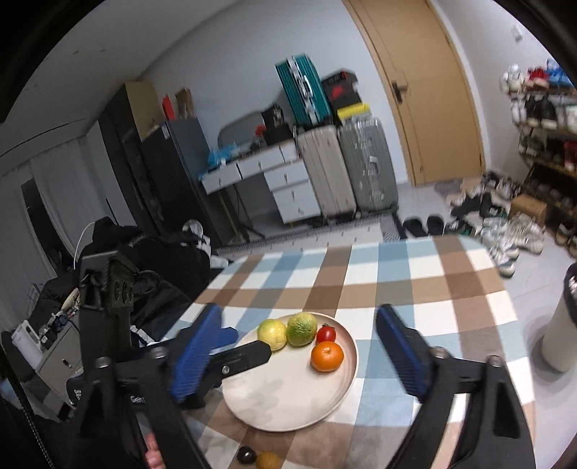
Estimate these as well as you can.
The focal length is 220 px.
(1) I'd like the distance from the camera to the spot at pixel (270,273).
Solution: 0.58 metres
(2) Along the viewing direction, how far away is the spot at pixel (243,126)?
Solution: 2.02 metres
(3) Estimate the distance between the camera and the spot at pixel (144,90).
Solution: 1.78 metres
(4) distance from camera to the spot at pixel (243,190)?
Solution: 2.40 metres
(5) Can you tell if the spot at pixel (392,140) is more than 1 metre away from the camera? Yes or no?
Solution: yes
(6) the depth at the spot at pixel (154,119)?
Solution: 1.99 metres
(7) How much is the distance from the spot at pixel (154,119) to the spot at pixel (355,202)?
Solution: 2.62 metres
